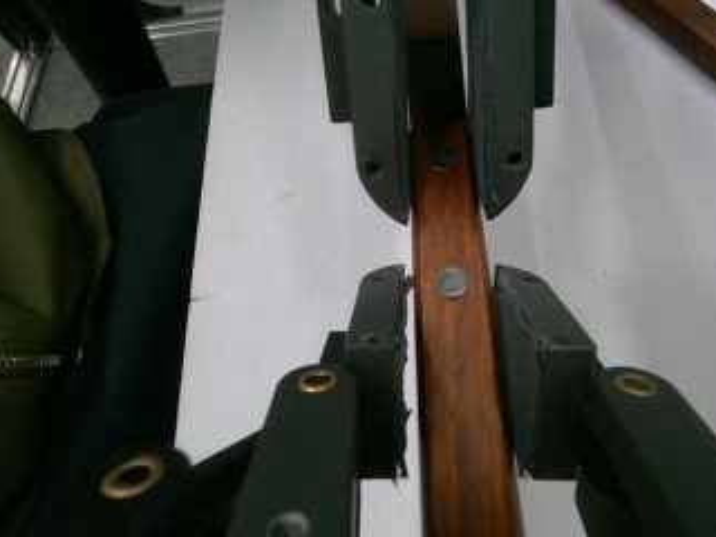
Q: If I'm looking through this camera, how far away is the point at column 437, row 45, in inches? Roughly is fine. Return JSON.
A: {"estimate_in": 4}
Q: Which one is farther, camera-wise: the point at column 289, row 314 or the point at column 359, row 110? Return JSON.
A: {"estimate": "point at column 289, row 314"}
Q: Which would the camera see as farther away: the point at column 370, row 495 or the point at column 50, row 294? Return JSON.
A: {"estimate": "point at column 50, row 294"}
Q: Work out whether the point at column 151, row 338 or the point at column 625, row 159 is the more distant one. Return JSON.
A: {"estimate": "point at column 151, row 338"}
